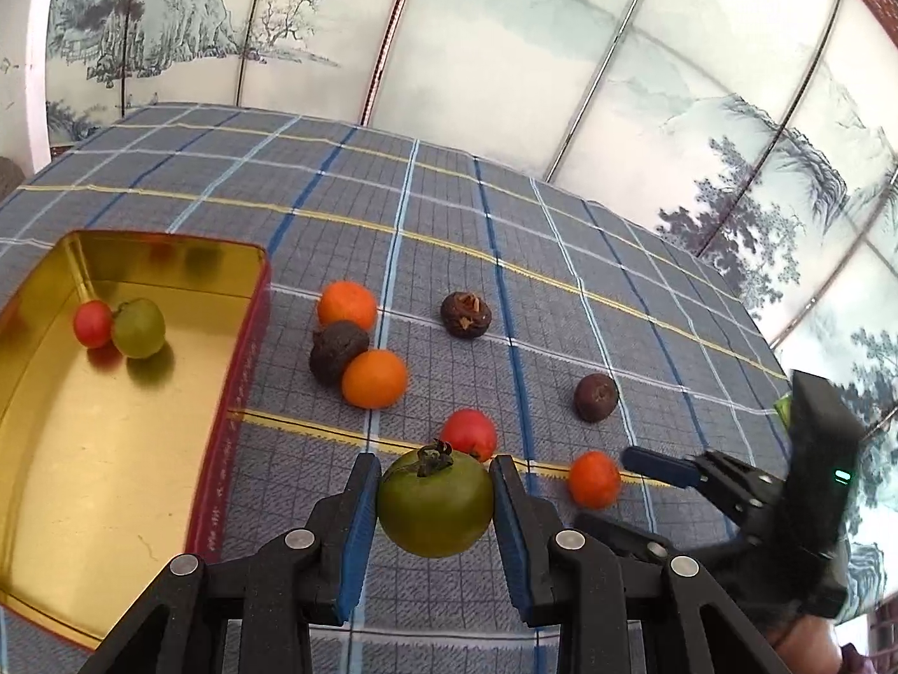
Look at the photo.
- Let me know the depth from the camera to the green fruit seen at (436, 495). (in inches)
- ~3.9 inches
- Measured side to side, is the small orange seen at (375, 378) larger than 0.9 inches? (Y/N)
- Y
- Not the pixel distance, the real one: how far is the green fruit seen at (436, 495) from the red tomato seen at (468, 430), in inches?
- ~4.5 inches
